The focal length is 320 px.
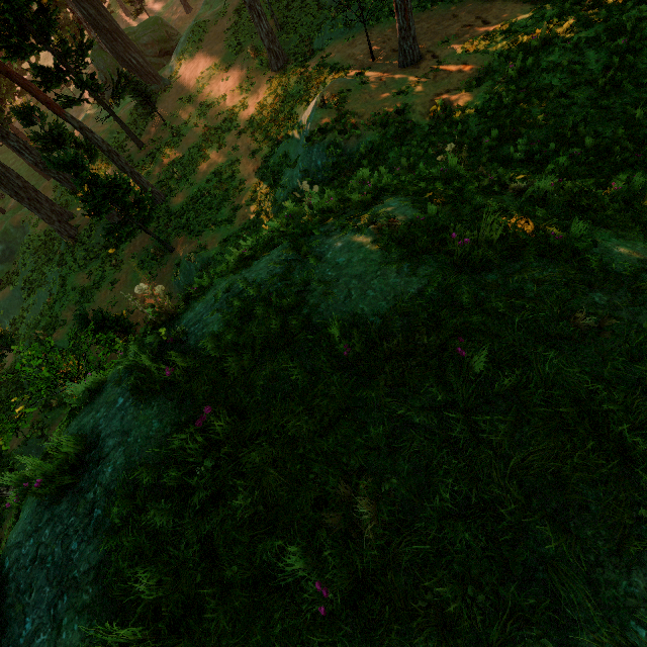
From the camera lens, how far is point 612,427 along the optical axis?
2244 mm

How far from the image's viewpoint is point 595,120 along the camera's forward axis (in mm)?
7551

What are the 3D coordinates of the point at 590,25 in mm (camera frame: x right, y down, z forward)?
(7439, -8283, 9000)

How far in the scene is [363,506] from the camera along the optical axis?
7.35 ft

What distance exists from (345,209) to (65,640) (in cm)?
642

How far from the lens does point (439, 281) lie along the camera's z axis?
3506 mm

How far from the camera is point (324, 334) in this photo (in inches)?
130

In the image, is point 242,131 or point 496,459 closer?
point 496,459

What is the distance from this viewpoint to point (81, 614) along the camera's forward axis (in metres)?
2.65

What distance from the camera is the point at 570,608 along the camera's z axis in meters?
1.78

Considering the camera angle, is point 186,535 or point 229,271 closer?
point 186,535

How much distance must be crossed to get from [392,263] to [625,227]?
119 inches

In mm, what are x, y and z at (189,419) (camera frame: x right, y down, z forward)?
(-1265, 902, 3055)

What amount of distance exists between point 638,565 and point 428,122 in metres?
12.2

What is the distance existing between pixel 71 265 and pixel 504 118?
2359 cm

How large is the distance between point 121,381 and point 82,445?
3.11 ft

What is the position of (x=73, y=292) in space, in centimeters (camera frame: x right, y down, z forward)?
(-1490, -184, 1927)

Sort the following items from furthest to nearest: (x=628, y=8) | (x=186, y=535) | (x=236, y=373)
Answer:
(x=628, y=8), (x=236, y=373), (x=186, y=535)

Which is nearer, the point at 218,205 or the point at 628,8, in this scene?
the point at 628,8

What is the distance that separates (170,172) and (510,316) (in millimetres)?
24103

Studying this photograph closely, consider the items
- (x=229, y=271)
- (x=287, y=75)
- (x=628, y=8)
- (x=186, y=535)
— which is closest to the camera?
(x=186, y=535)

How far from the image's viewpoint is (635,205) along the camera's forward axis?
15.2 feet

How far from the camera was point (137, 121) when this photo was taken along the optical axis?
27.5m
